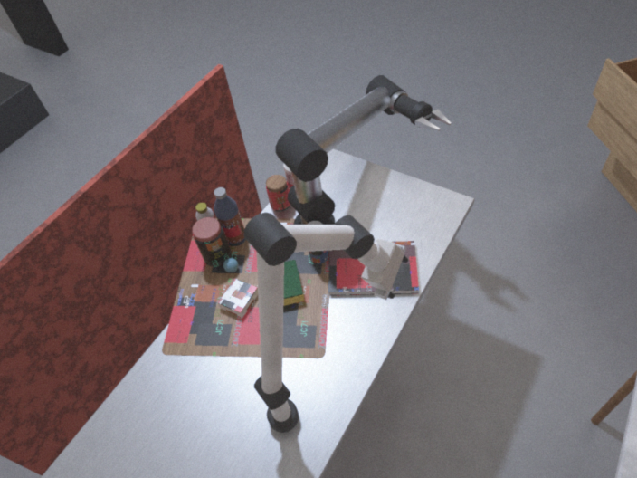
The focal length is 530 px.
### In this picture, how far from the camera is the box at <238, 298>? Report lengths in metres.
1.40 meters

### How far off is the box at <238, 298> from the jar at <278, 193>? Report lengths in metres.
0.34 meters

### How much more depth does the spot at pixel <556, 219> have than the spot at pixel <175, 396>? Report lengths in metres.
1.04 meters

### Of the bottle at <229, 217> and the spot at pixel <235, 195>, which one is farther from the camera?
the spot at pixel <235, 195>

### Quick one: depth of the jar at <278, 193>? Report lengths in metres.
1.55 meters

